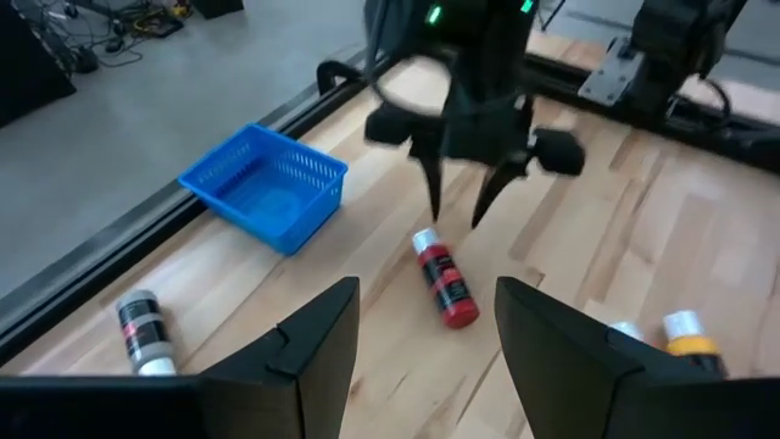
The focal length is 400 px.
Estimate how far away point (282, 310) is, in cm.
38.3
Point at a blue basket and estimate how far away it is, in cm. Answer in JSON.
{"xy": [266, 182], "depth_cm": 48.6}
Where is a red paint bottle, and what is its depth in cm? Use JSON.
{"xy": [451, 293], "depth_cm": 35.3}
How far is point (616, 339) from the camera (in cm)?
7.0
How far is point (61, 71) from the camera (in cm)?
214.3
